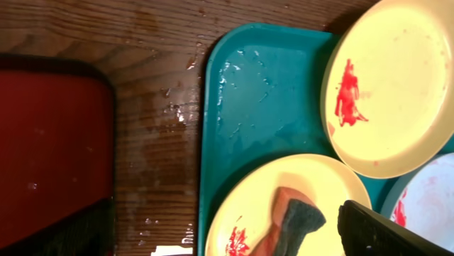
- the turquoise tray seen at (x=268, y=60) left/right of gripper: Right.
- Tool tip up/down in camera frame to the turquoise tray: Up.
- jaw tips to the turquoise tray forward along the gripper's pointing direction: 155 mm.
